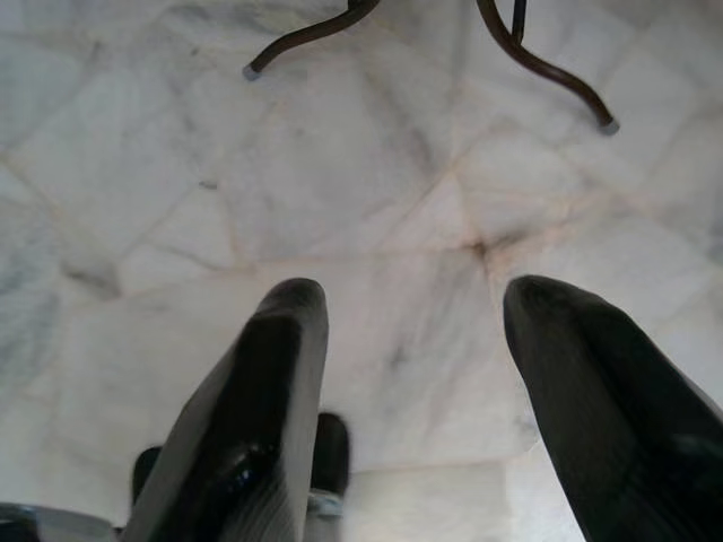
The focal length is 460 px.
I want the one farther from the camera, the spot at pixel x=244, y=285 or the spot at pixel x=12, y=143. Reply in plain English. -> The farther one is the spot at pixel x=12, y=143.
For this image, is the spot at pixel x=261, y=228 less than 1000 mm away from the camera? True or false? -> True
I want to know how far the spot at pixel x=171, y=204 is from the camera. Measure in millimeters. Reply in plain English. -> 801 mm.
